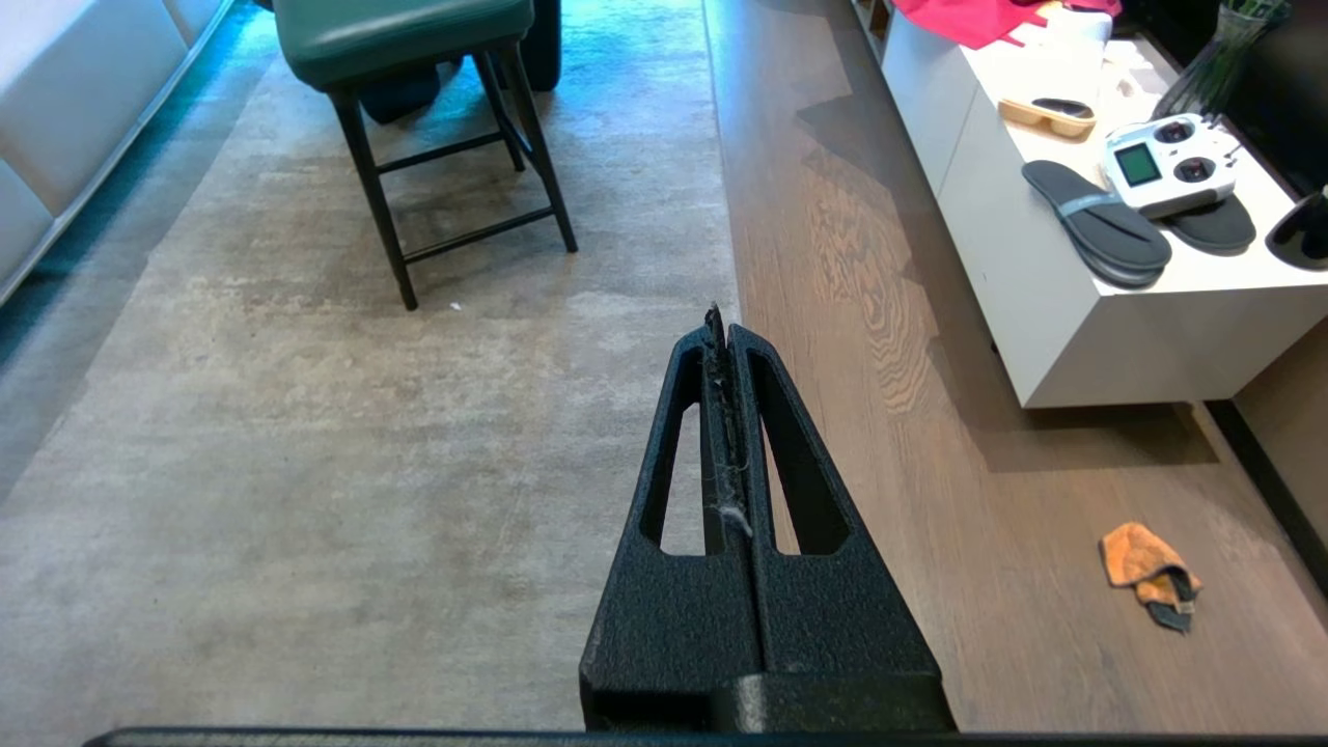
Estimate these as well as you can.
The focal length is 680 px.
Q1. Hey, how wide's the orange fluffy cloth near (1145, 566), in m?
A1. 0.096 meters

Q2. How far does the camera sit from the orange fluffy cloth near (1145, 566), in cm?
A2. 110.9 centimeters

